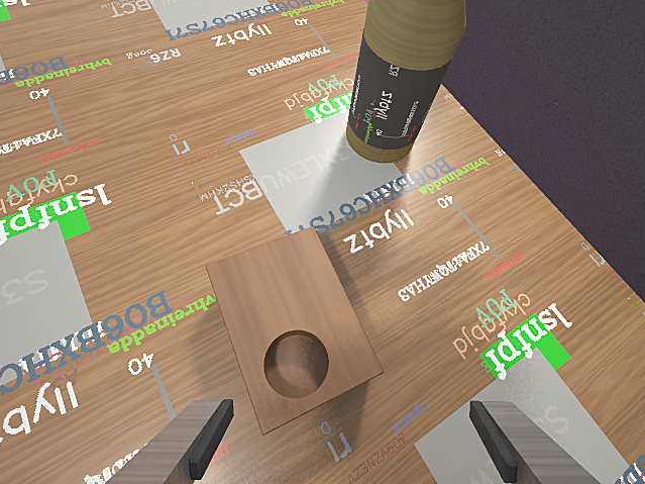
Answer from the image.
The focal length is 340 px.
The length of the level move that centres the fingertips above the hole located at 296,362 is 0.8 inches.
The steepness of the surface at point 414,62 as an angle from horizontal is 90°.
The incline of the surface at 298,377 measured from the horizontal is 0°.
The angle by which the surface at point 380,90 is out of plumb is 0°.
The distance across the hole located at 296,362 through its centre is 1.1 inches.
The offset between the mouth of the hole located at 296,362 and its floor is 0.5 inches.
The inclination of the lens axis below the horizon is 65°.
